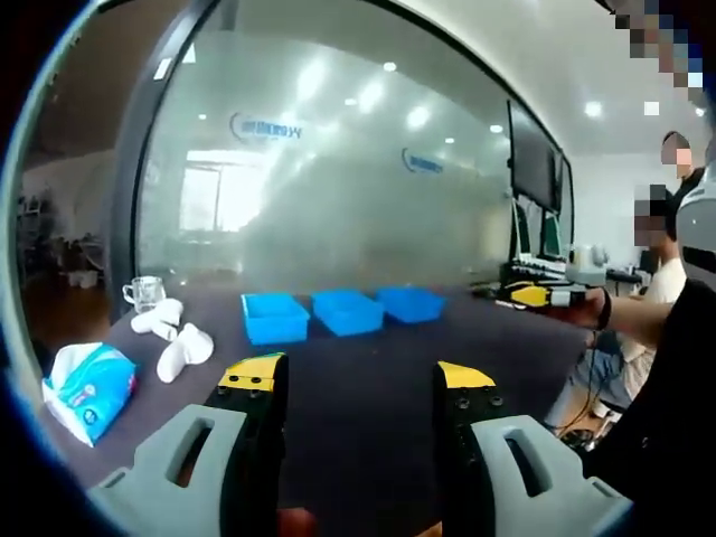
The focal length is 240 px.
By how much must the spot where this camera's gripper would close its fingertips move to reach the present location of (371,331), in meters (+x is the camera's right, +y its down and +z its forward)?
(0.019, 0.102, 0.360)

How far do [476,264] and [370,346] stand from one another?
39.13 inches

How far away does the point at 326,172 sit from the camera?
735mm

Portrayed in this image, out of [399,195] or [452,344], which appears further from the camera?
[399,195]

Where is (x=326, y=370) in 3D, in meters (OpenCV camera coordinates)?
(-0.056, 0.165, 0.320)

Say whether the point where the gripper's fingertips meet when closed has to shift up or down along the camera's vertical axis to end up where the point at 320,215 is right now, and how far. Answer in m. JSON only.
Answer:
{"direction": "up", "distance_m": 0.191}

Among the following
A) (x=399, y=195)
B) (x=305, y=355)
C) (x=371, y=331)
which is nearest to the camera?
(x=305, y=355)

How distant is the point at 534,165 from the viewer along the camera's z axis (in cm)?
74.6

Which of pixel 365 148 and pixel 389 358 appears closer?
pixel 389 358

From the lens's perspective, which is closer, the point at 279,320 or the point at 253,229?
the point at 279,320

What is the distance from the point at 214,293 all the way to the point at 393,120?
0.901 meters

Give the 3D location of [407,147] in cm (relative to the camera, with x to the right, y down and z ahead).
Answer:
(17.8, -45.7, 88.1)

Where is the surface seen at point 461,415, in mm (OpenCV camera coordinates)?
(33, 53, 63)

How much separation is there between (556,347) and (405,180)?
777 mm

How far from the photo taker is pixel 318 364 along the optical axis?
1.104 ft

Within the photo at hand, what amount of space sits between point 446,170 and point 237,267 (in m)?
0.954

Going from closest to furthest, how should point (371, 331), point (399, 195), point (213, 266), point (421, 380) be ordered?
point (421, 380)
point (371, 331)
point (213, 266)
point (399, 195)

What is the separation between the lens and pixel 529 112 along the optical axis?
1.545m

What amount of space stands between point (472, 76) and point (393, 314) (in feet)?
5.070

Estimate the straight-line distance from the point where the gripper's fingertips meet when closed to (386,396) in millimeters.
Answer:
192

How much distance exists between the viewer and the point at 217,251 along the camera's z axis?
1.977 feet

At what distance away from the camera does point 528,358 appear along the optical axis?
0.339m

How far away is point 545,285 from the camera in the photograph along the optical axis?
1.024 feet

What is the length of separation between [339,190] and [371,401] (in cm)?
65.7

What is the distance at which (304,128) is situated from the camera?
0.674 m

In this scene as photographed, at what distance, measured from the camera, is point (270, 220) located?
67.0cm

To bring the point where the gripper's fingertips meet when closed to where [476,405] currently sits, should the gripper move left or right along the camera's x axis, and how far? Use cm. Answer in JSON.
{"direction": "right", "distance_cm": 4.3}
